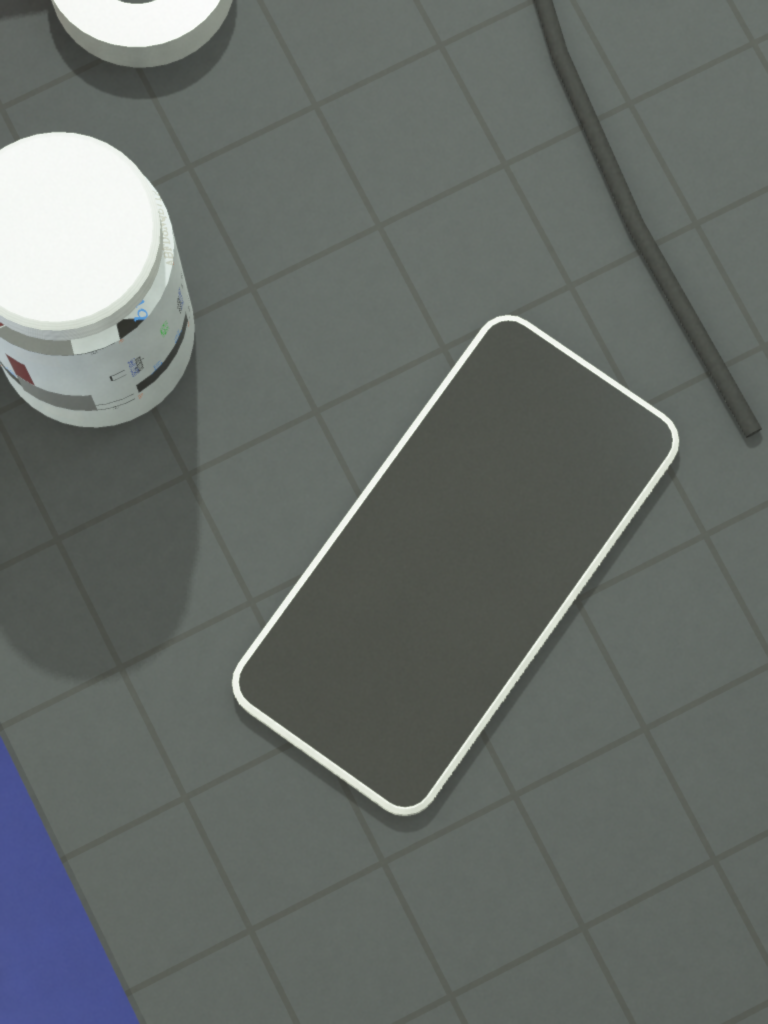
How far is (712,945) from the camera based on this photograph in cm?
89.1

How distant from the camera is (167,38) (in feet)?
3.047

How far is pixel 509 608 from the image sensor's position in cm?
90.3

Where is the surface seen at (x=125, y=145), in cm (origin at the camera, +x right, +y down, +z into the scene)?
(-8.3, -11.8, 94.2)

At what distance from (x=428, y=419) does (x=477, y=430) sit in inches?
0.62

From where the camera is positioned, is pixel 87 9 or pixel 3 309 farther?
pixel 87 9

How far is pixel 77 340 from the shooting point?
2.713 feet

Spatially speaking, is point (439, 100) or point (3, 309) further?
point (439, 100)

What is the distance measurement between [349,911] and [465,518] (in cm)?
12.6

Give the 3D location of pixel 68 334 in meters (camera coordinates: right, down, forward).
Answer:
(-0.088, -0.049, 0.817)

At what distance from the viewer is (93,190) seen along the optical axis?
81.8cm

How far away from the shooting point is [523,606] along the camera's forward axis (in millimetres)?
903

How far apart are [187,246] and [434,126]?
0.088m

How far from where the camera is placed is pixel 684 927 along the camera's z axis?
35.11 inches

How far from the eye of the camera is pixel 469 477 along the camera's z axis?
2.990 feet

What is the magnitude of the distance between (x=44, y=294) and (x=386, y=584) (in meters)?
0.156
